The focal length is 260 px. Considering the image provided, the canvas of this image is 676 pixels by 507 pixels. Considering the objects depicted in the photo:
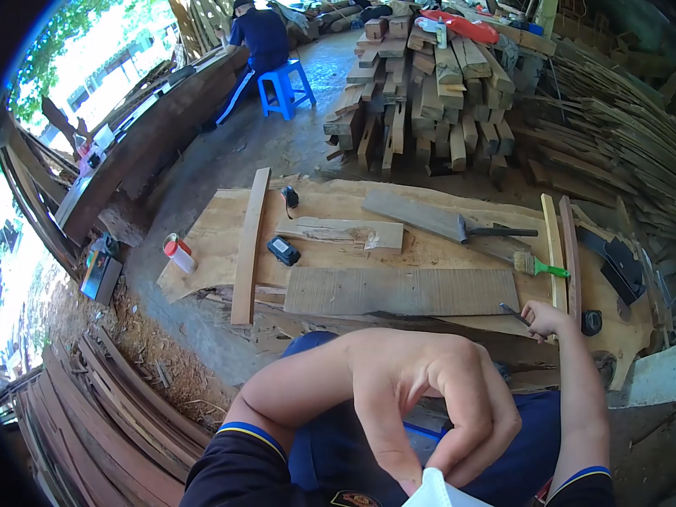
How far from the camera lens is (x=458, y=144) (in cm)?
109.2

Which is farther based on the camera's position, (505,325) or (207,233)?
(207,233)

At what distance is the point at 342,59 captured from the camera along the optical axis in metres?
2.42

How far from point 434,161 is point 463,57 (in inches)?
24.67

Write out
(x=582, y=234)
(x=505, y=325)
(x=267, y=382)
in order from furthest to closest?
1. (x=582, y=234)
2. (x=505, y=325)
3. (x=267, y=382)

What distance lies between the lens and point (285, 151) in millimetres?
1678

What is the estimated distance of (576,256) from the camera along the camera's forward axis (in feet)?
1.78

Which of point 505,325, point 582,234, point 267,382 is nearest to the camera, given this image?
point 267,382

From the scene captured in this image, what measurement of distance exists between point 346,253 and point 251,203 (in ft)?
1.25

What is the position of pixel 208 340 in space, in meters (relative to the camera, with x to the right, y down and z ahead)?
(-0.670, 0.433, 1.150)

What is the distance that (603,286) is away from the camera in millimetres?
477

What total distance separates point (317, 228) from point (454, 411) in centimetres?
67.3

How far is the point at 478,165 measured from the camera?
47.96 inches

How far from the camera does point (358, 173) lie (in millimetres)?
1442

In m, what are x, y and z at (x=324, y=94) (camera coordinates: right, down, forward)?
(-0.152, -1.401, 1.985)

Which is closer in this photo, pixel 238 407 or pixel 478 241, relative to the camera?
pixel 238 407

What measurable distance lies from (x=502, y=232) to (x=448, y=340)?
27.24 inches

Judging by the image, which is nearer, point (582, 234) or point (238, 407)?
point (238, 407)

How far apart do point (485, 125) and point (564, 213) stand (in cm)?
70.5

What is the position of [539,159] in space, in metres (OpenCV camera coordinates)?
(1.283, -0.633, 1.230)

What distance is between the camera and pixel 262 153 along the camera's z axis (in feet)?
5.60

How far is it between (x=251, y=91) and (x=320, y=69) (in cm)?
104.3

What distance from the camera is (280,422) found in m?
0.26
